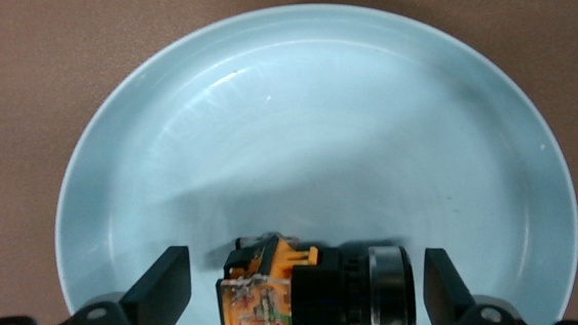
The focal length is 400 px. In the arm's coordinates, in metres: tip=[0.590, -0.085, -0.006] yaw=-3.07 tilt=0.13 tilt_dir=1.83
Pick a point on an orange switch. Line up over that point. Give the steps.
Orange switch: pixel (312, 306)
Where the gripper would land: (306, 269)
Gap right in the image: about 0.003 m
Gap up in the image: about 0.006 m (measured parallel to the ground, though from here the point appears below the landing spot)
Image right, in the arm's axes = (cos(yaw), sin(yaw)) = (cos(-3.07), sin(-3.07)) = (-0.997, -0.072)
Image up, in the arm's axes = (-sin(yaw), cos(yaw)) = (0.072, -0.997)
Move = gap right * image right + gap up * image up = 0.003 * (-0.997, -0.072) + 0.006 * (0.072, -0.997) = (-0.003, -0.006) m
New position = tip + move = (0.590, -0.085) + (-0.003, -0.006) = (0.587, -0.091) m
Length of the move = sqrt((-0.003)^2 + (-0.006)^2) = 0.007 m
Lined up already (within 0.02 m)? 0.007 < 0.02, so yes
